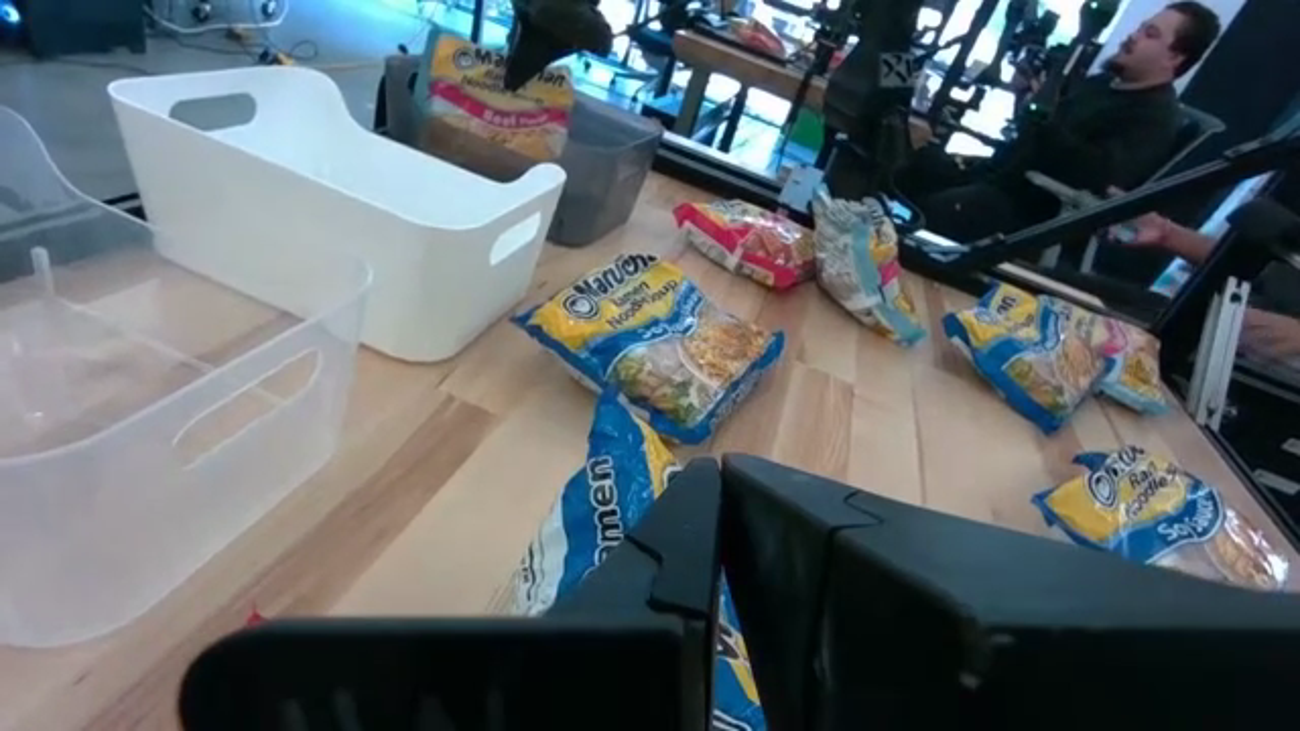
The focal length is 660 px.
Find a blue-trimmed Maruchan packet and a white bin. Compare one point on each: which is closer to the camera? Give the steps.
Blue-trimmed Maruchan packet: at (642, 338), depth: about 35.9 cm
White bin: at (291, 183), depth: about 29.6 cm
Compare the depths: 29.6 < 35.9
Closer: white bin
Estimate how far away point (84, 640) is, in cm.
18.7
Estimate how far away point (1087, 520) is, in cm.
34.1
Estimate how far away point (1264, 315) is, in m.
0.66
